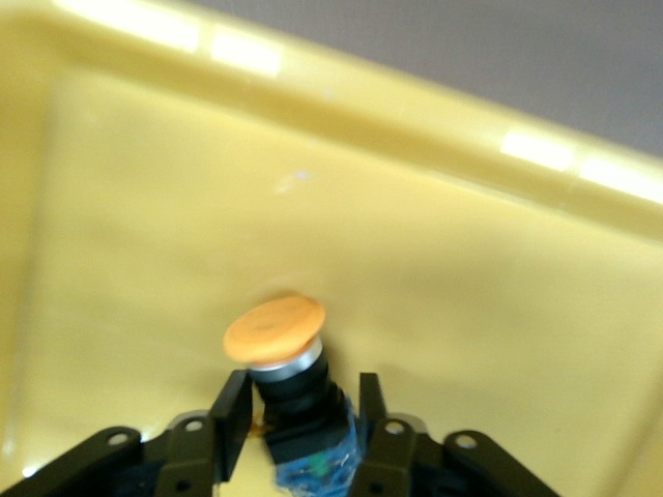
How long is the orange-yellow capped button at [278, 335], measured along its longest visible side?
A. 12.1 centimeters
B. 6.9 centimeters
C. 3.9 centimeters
C. 3.9 centimeters
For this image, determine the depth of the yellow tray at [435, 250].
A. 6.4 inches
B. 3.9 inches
A. 6.4 inches
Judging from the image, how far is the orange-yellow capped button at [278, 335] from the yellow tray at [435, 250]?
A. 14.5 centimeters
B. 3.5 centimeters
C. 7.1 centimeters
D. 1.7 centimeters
C. 7.1 centimeters
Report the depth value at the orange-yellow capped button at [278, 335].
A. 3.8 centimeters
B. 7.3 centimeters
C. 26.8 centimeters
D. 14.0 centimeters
D. 14.0 centimeters
